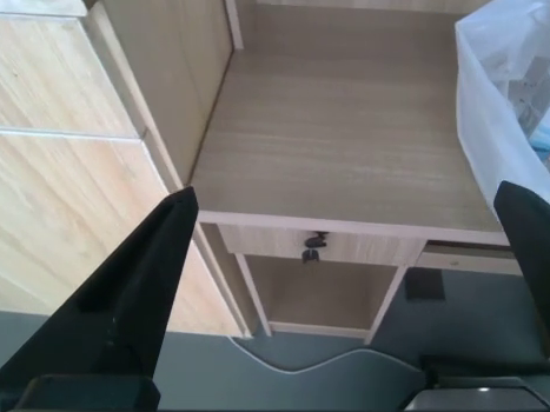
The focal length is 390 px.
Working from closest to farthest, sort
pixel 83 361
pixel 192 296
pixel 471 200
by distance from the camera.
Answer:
pixel 83 361 < pixel 471 200 < pixel 192 296

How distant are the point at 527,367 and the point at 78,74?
1172mm

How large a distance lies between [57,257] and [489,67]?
763 millimetres

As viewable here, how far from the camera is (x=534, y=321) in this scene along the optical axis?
3.457 feet

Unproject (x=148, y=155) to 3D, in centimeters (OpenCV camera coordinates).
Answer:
(-13.4, -5.3, 43.4)

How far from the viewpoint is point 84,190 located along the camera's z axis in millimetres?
507

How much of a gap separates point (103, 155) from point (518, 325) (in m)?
1.124

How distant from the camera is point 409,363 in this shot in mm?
1013

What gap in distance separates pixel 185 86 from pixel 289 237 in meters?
0.228

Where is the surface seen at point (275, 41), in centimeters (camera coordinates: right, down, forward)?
(0.0, -27.7, 67.5)

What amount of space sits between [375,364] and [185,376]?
0.498m

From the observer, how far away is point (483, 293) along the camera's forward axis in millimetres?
1106

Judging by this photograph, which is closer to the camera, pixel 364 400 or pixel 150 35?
pixel 150 35

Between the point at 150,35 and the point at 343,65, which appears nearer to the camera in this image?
the point at 150,35

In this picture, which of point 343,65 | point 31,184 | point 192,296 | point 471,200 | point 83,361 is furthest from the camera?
point 192,296

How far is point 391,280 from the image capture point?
2.237 feet

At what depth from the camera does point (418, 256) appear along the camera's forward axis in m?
0.549

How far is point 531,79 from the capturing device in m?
0.574

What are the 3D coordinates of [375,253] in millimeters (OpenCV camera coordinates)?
(142, 69, 556)

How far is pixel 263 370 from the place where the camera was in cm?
103.3

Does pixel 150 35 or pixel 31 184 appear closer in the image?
pixel 150 35

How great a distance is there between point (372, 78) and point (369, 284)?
0.555 metres

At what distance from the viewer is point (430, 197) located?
47.9 centimetres
